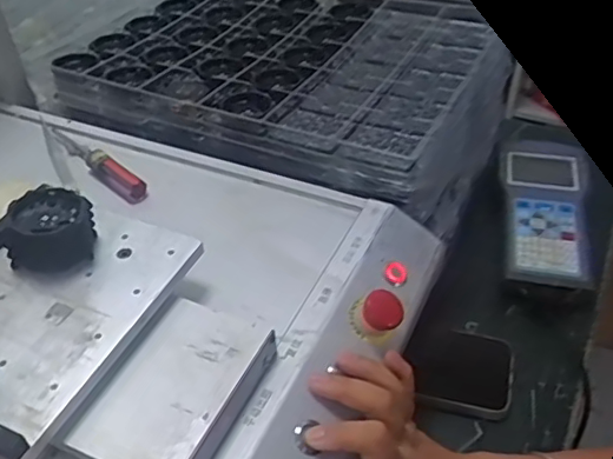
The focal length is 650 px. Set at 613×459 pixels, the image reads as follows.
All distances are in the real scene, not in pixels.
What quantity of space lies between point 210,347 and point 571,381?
334 mm

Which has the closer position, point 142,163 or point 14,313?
point 14,313

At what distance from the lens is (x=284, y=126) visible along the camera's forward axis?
0.566m

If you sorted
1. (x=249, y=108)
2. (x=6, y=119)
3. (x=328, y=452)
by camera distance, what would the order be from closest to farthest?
(x=328, y=452) < (x=249, y=108) < (x=6, y=119)

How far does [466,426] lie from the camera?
1.780 ft

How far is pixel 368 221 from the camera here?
0.513m

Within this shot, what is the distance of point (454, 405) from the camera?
55.0cm

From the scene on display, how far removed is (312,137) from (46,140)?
26.1 cm

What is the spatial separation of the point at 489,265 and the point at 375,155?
0.881 feet

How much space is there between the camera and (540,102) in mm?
1446

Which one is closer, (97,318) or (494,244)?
(97,318)

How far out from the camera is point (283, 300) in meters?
0.467

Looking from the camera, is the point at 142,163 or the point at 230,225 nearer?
the point at 230,225

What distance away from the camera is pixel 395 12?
0.699m

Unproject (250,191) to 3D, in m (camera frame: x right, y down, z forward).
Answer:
(-0.047, -0.032, 0.554)

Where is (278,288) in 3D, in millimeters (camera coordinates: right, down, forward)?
(-20, 43, 474)

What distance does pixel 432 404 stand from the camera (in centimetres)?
55.3

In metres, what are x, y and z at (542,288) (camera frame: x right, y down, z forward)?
(0.226, 0.057, 0.627)

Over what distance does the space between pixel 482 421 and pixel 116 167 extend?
0.379m

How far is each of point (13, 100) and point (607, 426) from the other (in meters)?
1.173

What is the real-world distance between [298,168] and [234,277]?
12.0 centimetres

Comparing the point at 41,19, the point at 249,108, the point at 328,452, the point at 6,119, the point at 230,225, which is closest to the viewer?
the point at 328,452

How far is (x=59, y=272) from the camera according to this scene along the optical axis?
44.4 centimetres
